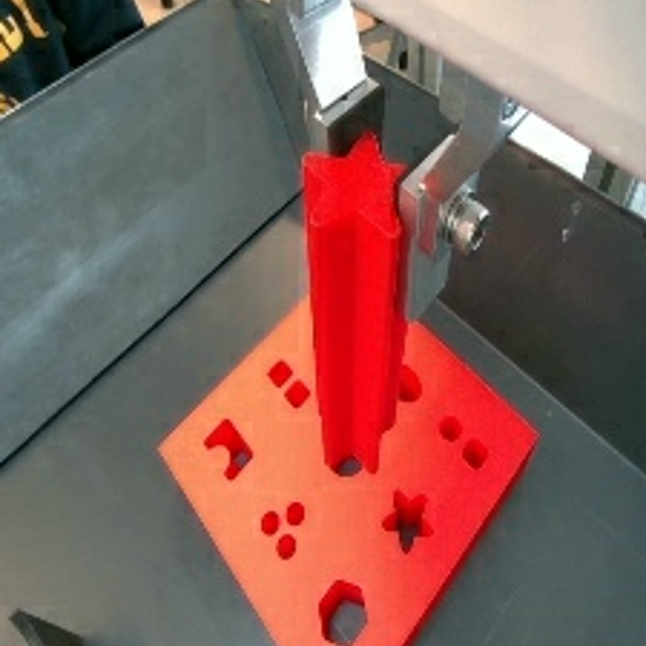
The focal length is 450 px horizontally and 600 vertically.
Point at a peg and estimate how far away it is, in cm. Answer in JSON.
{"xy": [351, 320], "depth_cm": 14.3}
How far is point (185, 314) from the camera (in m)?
0.515
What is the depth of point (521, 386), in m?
0.449
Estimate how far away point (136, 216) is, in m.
0.494
